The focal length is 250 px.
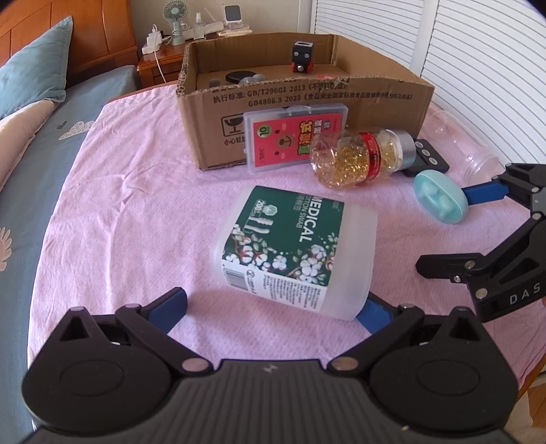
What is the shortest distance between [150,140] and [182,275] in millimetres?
178

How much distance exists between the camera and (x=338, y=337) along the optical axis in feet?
0.45

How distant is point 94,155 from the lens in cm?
24.5

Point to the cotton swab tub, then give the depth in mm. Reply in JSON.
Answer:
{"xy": [300, 249], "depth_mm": 124}

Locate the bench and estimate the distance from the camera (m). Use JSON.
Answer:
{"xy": [137, 191], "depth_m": 0.205}

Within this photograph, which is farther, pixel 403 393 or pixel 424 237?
pixel 424 237

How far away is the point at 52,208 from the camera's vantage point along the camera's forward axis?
0.31 meters

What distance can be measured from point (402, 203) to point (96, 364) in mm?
228

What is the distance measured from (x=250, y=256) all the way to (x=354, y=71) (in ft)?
1.19

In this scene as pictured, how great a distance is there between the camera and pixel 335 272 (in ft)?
0.38

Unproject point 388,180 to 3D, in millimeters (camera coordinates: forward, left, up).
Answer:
(215, -110, 45)

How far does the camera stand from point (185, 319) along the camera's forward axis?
143mm

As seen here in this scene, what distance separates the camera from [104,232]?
182mm

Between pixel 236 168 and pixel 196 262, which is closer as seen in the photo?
pixel 196 262

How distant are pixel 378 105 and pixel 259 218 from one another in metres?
0.17

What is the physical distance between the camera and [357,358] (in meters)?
0.06

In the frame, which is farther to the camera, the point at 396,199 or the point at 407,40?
the point at 407,40

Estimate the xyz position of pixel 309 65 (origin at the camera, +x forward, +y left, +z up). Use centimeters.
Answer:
(32.0, -5.9, 24.6)

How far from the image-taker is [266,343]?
0.14 m
